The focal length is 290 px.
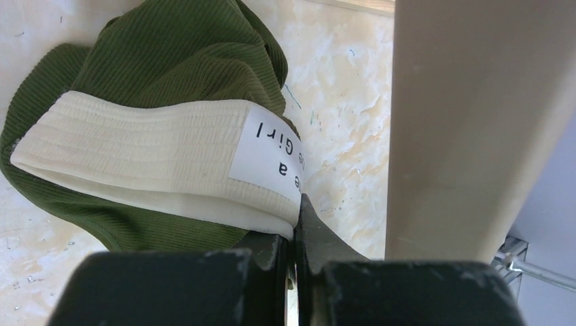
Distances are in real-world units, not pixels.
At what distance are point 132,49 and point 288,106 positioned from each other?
0.381 ft

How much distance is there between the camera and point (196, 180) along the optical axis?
0.118 m

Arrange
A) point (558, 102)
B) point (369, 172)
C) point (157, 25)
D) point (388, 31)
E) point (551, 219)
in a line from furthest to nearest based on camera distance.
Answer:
point (551, 219) > point (369, 172) > point (388, 31) > point (157, 25) > point (558, 102)

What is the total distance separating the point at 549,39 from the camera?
43 mm

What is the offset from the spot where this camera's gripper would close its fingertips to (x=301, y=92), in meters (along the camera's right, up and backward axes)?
(0.007, 0.074, -0.081)

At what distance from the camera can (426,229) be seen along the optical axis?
78 mm

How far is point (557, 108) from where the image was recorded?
0.048 meters

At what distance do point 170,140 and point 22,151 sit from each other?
0.224 feet

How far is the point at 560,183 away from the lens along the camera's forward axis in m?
0.472

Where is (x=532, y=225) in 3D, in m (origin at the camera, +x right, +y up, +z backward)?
(0.439, -0.114, -0.531)

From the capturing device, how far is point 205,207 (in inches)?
4.67

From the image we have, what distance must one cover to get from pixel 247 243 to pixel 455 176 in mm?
57

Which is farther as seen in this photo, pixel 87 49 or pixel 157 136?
pixel 87 49

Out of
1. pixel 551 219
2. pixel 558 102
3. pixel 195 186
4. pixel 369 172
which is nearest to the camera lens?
pixel 558 102

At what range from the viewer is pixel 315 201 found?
0.266m

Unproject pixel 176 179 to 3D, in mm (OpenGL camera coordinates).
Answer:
(-48, -7, -119)

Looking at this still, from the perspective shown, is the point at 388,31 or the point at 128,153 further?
the point at 388,31

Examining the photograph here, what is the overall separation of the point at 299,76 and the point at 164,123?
0.422ft

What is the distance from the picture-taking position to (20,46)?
145mm

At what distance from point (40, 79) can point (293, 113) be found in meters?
0.153

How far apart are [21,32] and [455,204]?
0.664 ft

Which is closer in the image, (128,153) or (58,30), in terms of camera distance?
(128,153)

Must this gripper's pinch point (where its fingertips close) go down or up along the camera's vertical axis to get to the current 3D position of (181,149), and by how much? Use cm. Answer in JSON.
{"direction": "up", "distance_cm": 2.5}

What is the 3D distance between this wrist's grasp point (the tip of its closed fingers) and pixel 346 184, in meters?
0.141

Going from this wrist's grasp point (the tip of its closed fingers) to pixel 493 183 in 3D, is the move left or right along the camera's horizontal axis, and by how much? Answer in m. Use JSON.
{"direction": "right", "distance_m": 0.042}

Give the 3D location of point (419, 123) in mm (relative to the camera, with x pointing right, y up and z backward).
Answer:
(26, 8, -61)

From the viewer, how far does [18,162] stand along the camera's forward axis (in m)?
0.128
